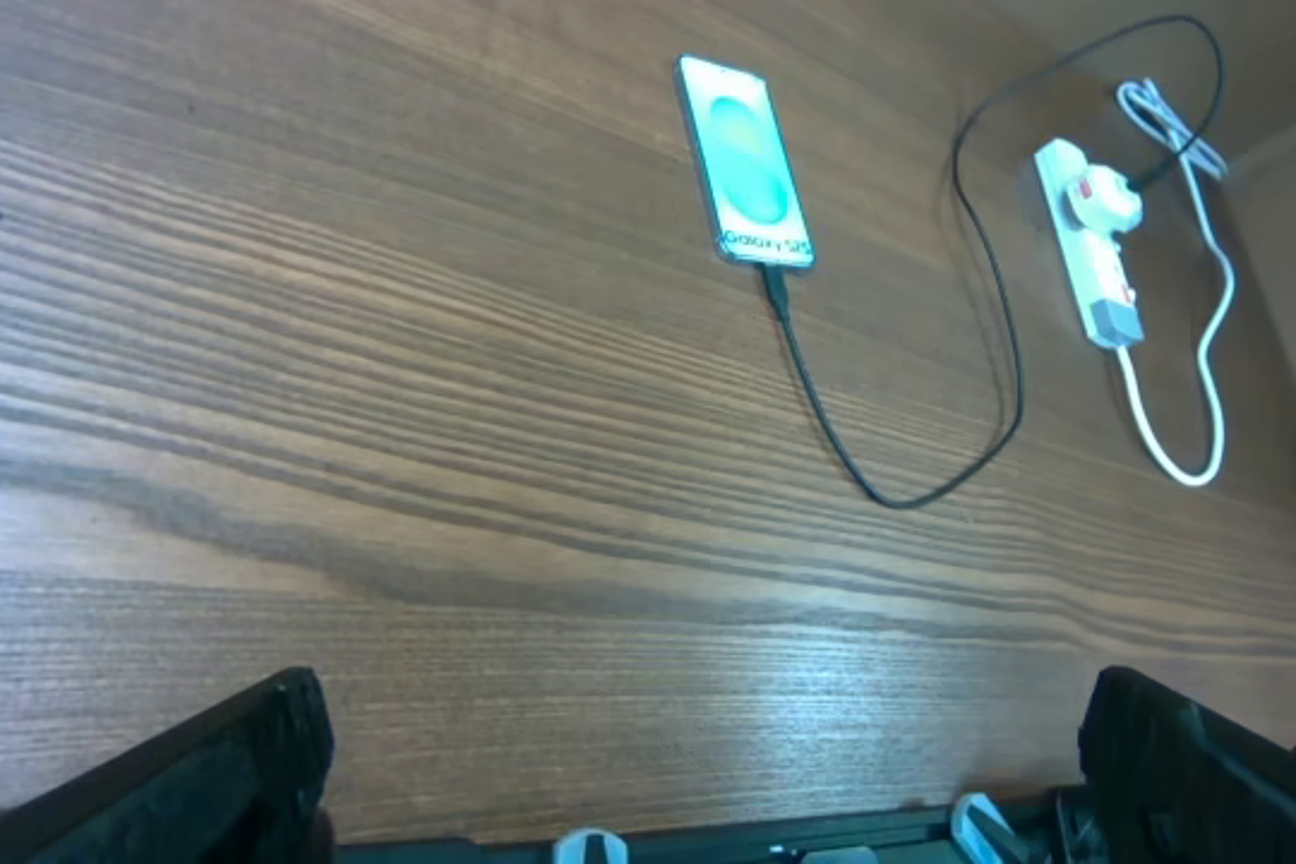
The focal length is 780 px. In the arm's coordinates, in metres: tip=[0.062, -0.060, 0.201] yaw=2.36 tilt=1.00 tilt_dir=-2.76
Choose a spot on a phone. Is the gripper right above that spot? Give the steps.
Phone: at (735, 128)
Going straight down, the gripper lands at: (366, 756)
Offset right in the image ~ 0.149 m
Offset up in the image ~ 0.365 m
Image right, in the arm's axes = (cos(yaw), sin(yaw)) = (cos(2.36), sin(2.36)) = (-0.710, 0.704)
Image up, in the arm's axes = (-sin(yaw), cos(yaw)) = (-0.704, -0.710)
Move = offset right * image right + offset up * image up = 0.149 * (-0.710, 0.704) + 0.365 * (-0.704, -0.710) = (-0.363, -0.154) m
Goal = tip + move = (0.062, -0.060) + (-0.363, -0.154) = (-0.301, -0.214) m
Distance to move = sqrt((-0.363)**2 + (-0.154)**2) = 0.394 m
Lined up (within 0.02 m)? 0.394 >= 0.02, so no
